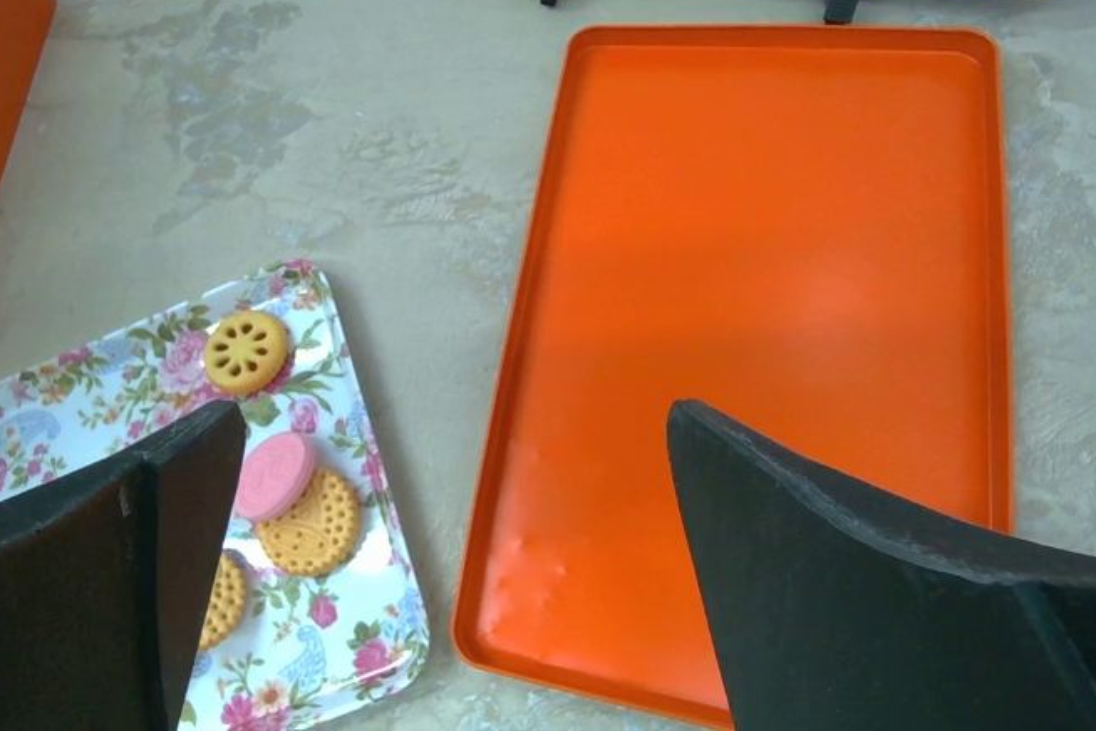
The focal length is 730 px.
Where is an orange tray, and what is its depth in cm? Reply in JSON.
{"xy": [765, 274], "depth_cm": 33.0}
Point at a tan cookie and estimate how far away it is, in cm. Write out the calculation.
Pixel: (307, 537)
Endpoints: (275, 564), (355, 493)
Size in pixels = √((355 − 275)² + (564 − 493)²) = 107 px
Real size ≈ 4.7 cm
Depth = focal length × real size / size in pixels = 730 × 4.7 / 107 = 32.1 cm
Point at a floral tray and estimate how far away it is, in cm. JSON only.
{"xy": [320, 654], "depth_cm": 31.3}
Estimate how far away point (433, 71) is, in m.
0.415
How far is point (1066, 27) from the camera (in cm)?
34.0
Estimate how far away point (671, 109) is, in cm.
37.0
